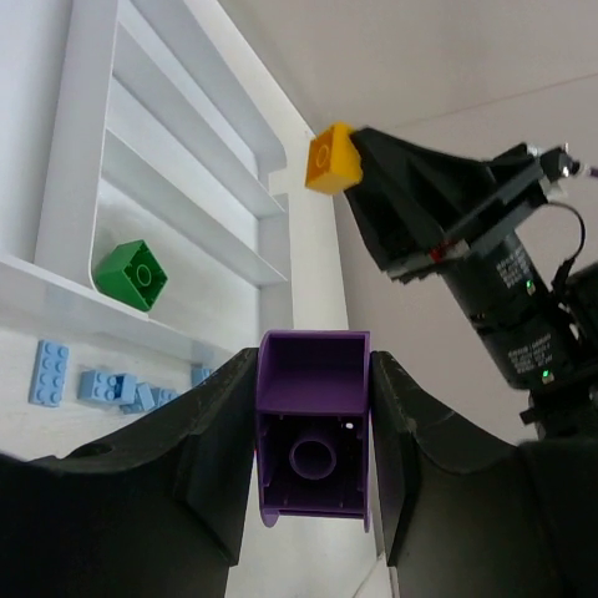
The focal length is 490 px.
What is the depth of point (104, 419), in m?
0.278
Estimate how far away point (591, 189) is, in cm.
77.7
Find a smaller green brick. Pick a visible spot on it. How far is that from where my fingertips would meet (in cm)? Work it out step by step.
Where the fingertips would meet: at (322, 359), depth ≈ 14.9 cm
Smaller green brick: at (130, 274), depth ≈ 28.5 cm
Forward = object depth − fingertip depth = 28.5 − 14.9 = 13.6 cm
Right of the fingertips ≈ -11.8 cm
Down from the fingertips ≈ -3.5 cm
Distance = √(forward² + right² + down²) = √(13.6² + (-11.8)² + (-3.5)²) = 18.3 cm
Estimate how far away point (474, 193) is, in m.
0.302
